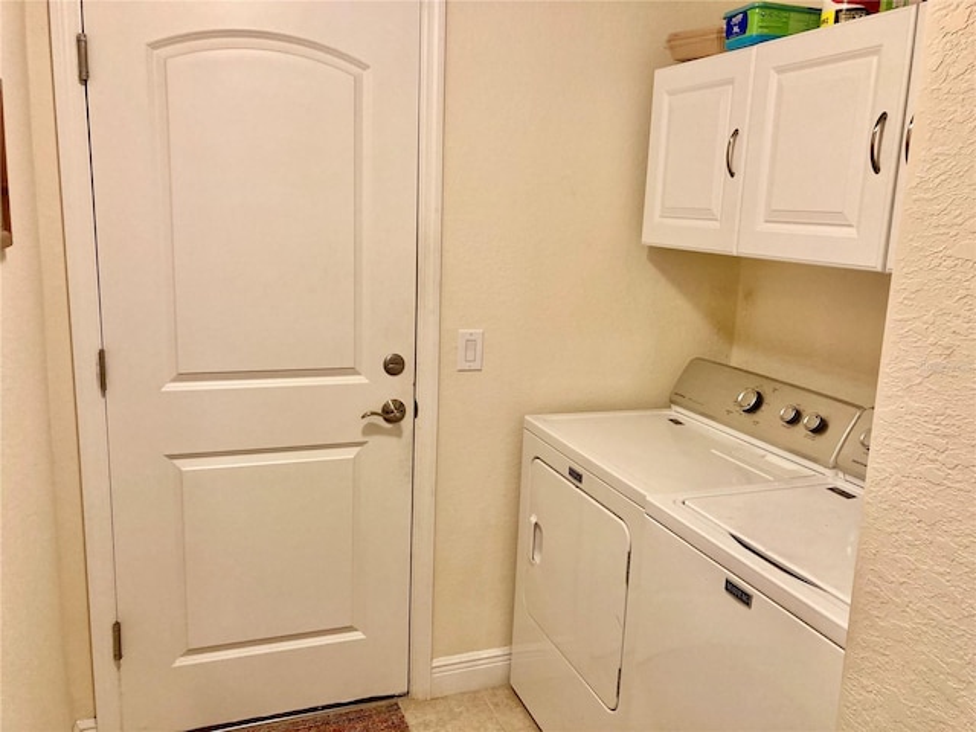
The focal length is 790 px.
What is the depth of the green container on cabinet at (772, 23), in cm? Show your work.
Endpoints: (724, 34), (820, 9)
Actual span ≈ 23.4 cm
Apparent span = √((820 − 724)² + (34 − 9)²) = 99 px
Depth = focal length × actual span ÷ apparent span = 790 × 23.4 ÷ 99 = 186.7 cm
